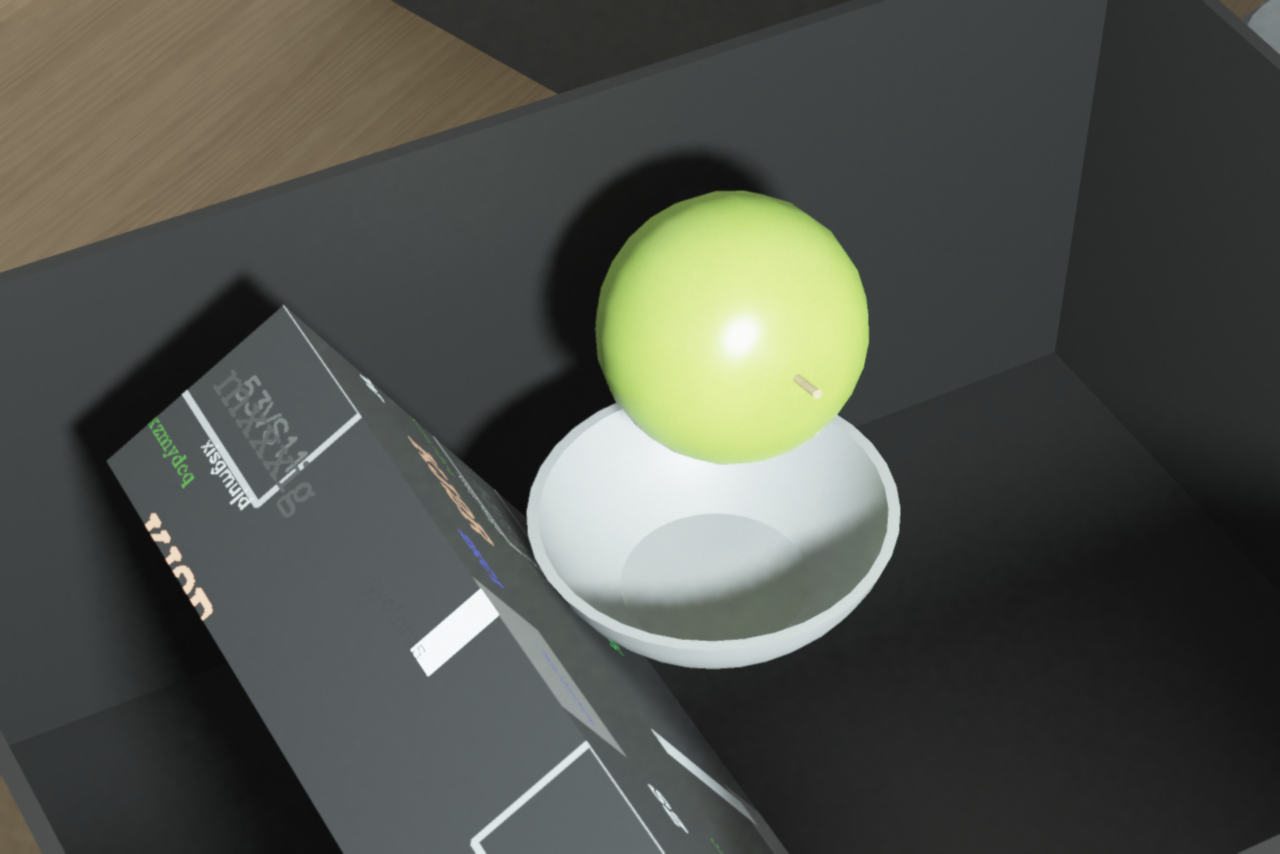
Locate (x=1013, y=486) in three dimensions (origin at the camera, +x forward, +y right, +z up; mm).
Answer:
(985, 116, -18)

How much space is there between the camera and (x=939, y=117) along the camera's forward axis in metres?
0.928

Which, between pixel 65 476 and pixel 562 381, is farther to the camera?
pixel 562 381

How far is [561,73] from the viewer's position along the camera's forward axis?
1.119 metres

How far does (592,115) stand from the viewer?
857 mm

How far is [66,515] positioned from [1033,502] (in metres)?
0.303

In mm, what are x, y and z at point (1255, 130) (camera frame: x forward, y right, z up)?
(886, 172, 83)

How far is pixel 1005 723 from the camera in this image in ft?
3.001

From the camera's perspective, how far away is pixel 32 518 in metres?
0.849

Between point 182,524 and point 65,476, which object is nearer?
point 182,524

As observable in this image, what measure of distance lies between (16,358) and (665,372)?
166 mm

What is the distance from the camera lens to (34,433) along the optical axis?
32.67 inches

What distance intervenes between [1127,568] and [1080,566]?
0.014m

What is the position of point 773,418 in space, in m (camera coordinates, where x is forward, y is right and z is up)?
(0.818, 0.034, 0.002)

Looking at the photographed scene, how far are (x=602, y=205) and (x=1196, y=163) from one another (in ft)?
0.578

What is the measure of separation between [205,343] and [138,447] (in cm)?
5.5

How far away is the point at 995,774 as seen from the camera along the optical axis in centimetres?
90.1

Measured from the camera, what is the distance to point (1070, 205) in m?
0.985

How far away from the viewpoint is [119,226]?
1.070m

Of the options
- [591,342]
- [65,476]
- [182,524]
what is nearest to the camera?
[182,524]

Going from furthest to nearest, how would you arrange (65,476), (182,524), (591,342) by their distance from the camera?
1. (591,342)
2. (65,476)
3. (182,524)

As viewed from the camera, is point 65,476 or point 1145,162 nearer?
point 65,476

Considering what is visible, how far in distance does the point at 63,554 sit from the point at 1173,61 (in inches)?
13.54
